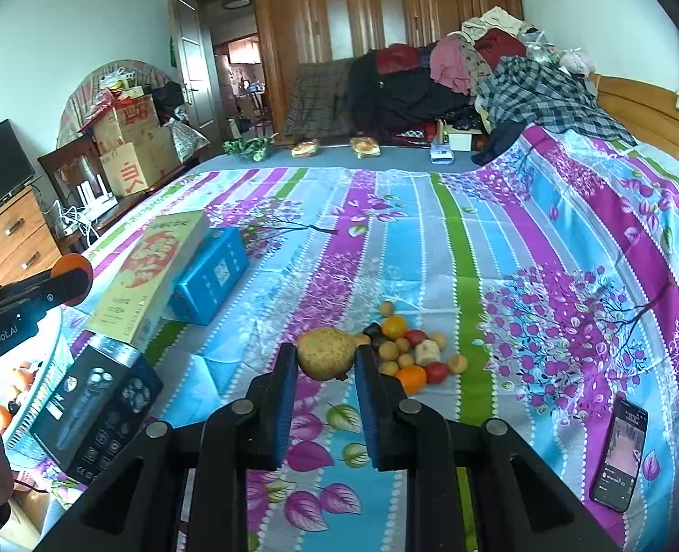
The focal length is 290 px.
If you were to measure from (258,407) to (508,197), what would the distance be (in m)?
0.87

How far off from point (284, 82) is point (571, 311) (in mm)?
2150

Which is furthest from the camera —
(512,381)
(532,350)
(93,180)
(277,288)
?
(93,180)

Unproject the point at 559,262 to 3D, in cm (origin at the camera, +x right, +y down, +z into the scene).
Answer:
(46.4, -3.0, 47.2)

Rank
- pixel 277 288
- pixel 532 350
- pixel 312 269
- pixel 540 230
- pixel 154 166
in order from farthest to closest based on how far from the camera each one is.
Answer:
pixel 154 166, pixel 540 230, pixel 312 269, pixel 277 288, pixel 532 350

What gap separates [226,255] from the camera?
18.19 inches

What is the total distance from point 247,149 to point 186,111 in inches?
53.13

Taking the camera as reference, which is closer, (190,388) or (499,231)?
(190,388)

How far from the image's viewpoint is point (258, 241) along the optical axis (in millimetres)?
598

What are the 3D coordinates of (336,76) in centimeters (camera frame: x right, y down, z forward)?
(-0.2, -130.8, 156.3)

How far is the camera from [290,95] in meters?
1.78

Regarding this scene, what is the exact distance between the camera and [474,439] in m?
0.06

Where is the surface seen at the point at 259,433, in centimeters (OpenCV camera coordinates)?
(-2.2, 4.4, 6.9)

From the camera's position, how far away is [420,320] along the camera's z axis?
40.5 centimetres

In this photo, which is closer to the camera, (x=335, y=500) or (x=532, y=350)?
(x=335, y=500)

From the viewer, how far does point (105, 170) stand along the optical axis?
1260 millimetres

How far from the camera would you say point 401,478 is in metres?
0.23

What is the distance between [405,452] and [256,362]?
13.02 inches

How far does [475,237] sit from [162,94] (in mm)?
2218

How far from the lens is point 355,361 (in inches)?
4.41

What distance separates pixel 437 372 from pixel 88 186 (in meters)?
1.83

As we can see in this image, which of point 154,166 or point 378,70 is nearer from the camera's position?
point 378,70

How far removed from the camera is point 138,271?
348mm
